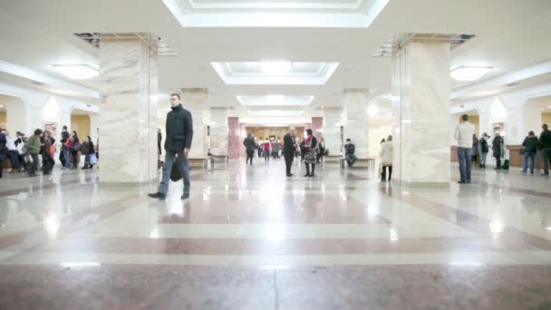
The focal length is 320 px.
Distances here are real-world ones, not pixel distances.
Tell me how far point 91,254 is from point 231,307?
5.53 feet

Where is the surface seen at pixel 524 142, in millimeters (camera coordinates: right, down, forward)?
(9675, -476, 12531)

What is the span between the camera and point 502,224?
4.03 metres

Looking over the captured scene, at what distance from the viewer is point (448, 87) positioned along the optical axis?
8195 mm

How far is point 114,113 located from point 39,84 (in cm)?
899

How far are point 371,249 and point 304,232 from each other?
32.4 inches

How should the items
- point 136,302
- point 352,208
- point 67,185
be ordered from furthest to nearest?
point 67,185, point 352,208, point 136,302

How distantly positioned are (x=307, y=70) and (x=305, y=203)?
981 cm

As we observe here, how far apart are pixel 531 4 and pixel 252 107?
1931 centimetres

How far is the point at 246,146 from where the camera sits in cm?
1964

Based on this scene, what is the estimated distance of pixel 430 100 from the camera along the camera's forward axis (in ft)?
26.8

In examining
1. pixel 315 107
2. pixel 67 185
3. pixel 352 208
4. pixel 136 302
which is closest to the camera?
pixel 136 302

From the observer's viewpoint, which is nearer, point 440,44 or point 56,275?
point 56,275

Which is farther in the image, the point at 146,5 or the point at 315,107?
the point at 315,107

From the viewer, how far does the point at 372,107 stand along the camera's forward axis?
968 inches

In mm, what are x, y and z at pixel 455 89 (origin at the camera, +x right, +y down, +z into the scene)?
(9604, -3508, 17203)

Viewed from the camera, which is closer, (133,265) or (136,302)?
(136,302)

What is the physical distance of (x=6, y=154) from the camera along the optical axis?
1059cm

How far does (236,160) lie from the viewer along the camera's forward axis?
83.4ft

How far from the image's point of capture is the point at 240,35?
26.6 feet

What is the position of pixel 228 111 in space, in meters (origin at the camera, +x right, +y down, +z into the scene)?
(-3.86, -3.56, 26.66)

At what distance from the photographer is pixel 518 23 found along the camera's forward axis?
23.9ft

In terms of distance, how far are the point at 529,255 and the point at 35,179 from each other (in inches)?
448
